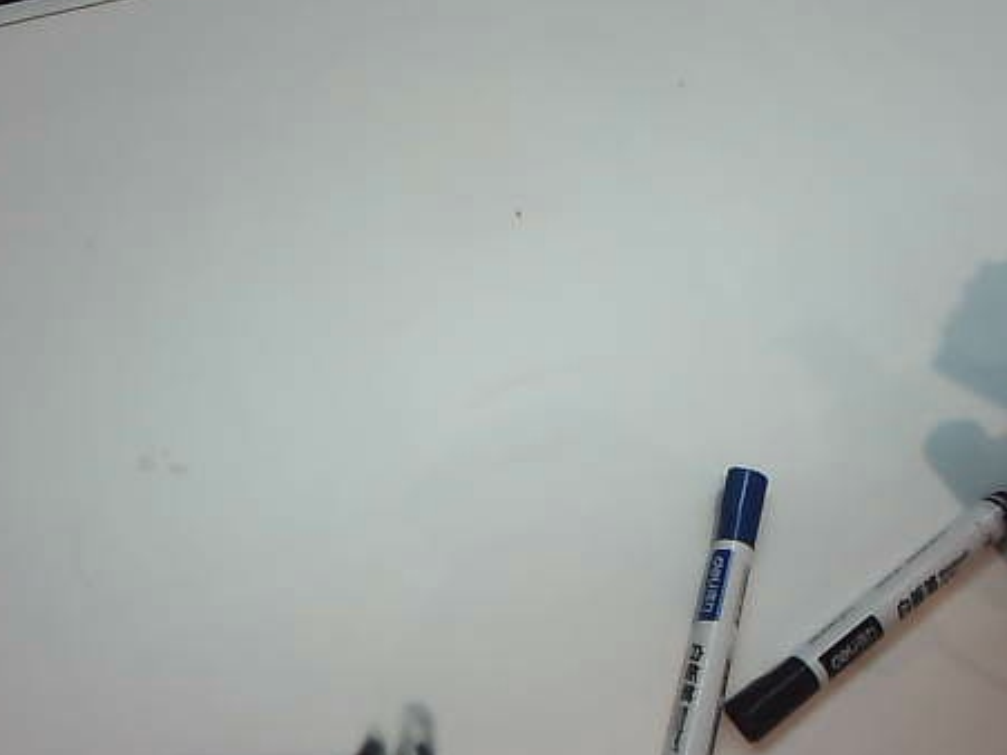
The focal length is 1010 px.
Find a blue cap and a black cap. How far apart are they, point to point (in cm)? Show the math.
Blue cap: at (744, 494), depth ~ 39.6 cm
Black cap: at (773, 695), depth ~ 35.9 cm
Difference across the image ~ 6.7 cm
Depth difference = 39.6 - 35.9 = 3.7 cm
Total distance = sqrt(difference across the image**2 + depth difference**2) = sqrt(6.7**2 + 3.7**2) = 7.7 cm
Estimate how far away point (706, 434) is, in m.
0.422
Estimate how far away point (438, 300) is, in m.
0.450
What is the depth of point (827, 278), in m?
0.462
